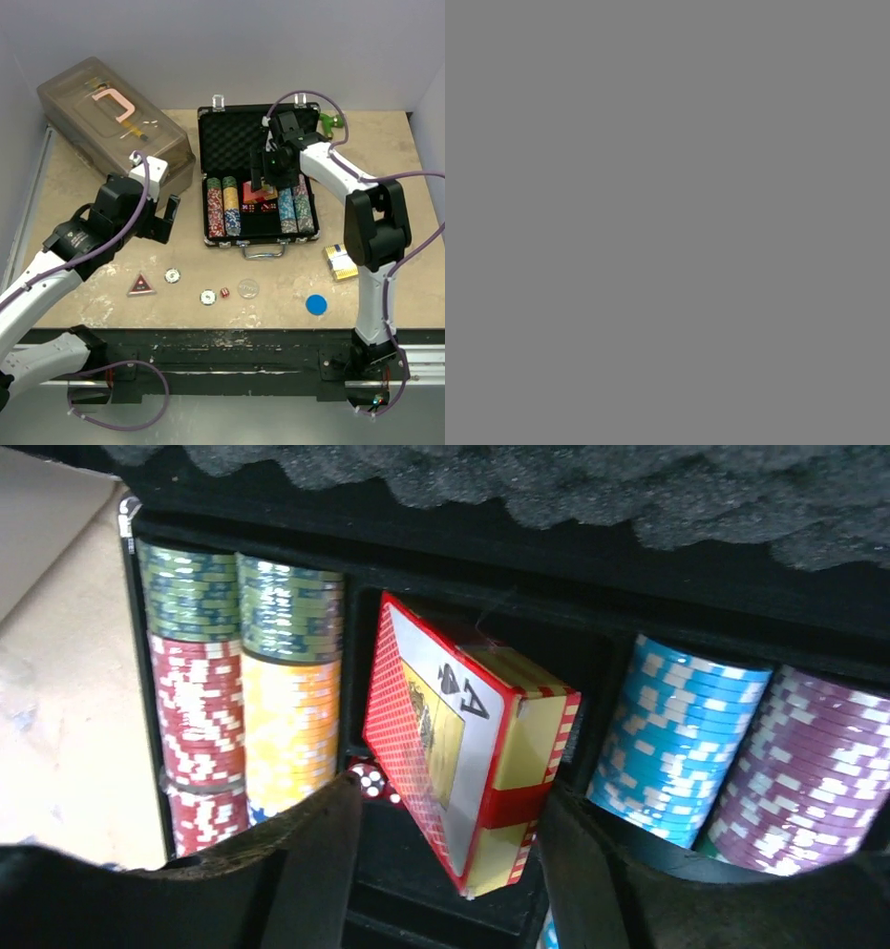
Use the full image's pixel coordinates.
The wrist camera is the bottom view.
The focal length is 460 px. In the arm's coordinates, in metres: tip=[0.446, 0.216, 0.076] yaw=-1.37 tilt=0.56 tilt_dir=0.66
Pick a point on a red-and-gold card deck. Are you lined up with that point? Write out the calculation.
Red-and-gold card deck: at (463, 750)
Where the gripper would land: (447, 783)
Offset right in the picture ≈ 0.009 m
Offset up in the picture ≈ 0.021 m
Picture right, in the arm's axes = (cos(yaw), sin(yaw)) = (cos(-1.37), sin(-1.37)) = (0.199, -0.980)
Picture up, in the arm's axes = (-sin(yaw), cos(yaw)) = (0.980, 0.199)
Move = offset right · picture right + offset up · picture up = 0.009 · (0.199, -0.980) + 0.021 · (0.980, 0.199) = (0.022, -0.005) m
Goal = tip + move = (0.446, 0.216) + (0.022, -0.005) = (0.468, 0.211) m
Distance to move = √(0.022² + (-0.005)²) = 0.023 m
Lined up (within 0.02 m)? 0.023 ≥ 0.02, so no
